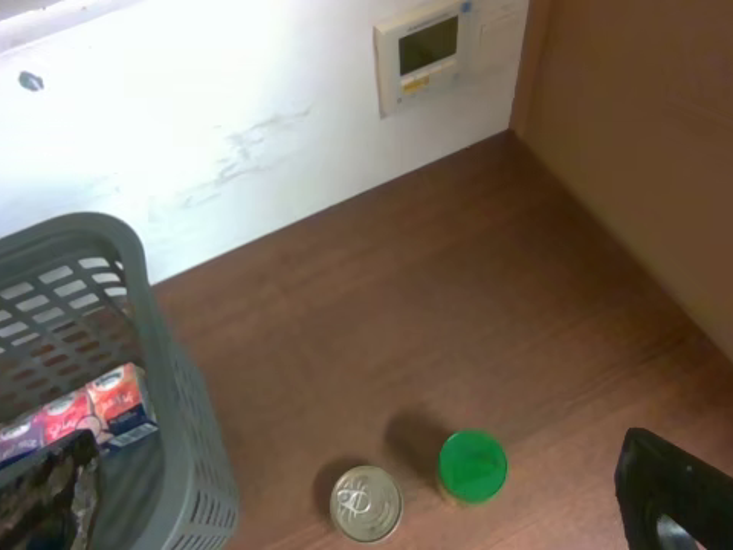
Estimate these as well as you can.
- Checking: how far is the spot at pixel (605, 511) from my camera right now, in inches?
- 20.5 in
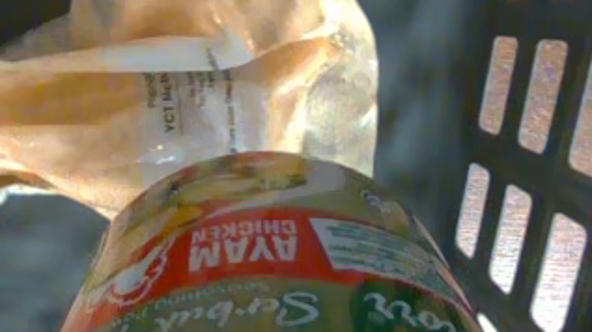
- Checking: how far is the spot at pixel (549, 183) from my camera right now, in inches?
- 5.3 in
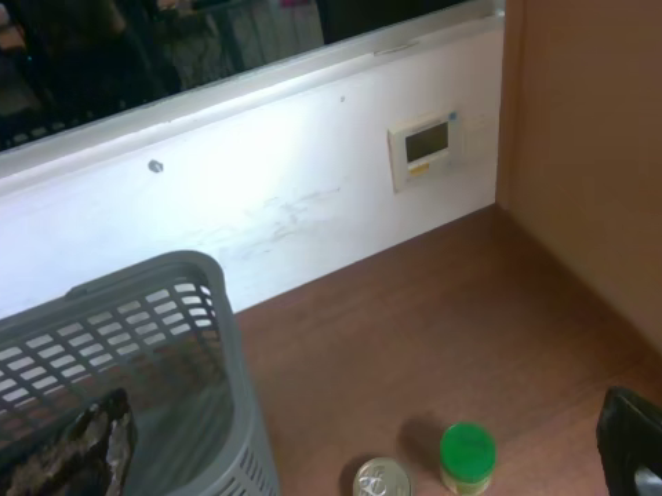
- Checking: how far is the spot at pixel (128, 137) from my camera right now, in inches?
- 22.8 in
